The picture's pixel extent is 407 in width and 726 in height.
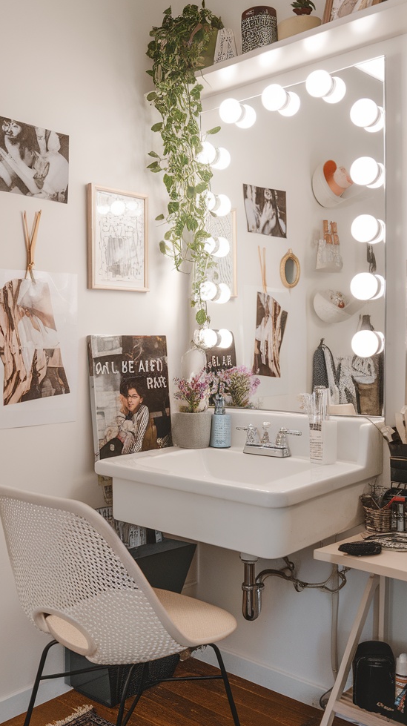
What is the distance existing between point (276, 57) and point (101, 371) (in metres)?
1.20

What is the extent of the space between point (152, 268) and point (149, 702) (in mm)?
1548

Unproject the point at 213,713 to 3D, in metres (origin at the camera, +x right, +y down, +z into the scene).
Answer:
(0.03, 1.15, 2.17)

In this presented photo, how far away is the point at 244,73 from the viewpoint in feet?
7.76

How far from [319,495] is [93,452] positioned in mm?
893

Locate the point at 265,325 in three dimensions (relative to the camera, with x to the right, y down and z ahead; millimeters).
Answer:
(223, -132, 2392)

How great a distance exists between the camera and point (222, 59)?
2.41 metres

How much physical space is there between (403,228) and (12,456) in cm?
141

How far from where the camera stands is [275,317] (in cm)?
236

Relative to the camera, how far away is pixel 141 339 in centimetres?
251

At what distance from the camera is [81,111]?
7.64 ft

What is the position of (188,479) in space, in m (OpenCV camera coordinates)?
(-0.04, 0.33, 1.91)

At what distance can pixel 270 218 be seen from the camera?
7.76 feet

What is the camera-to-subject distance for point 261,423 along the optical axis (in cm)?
238

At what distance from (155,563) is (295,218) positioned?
127 centimetres

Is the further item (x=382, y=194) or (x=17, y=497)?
(x=382, y=194)

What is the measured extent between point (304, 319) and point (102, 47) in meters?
1.21

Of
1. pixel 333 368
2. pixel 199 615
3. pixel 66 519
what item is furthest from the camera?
pixel 333 368

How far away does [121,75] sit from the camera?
8.12 feet

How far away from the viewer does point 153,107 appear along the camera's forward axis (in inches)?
102

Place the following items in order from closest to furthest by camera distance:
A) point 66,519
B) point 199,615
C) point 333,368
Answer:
point 66,519, point 199,615, point 333,368

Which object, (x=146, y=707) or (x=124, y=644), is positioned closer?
(x=124, y=644)

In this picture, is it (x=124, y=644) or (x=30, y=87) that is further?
(x=30, y=87)
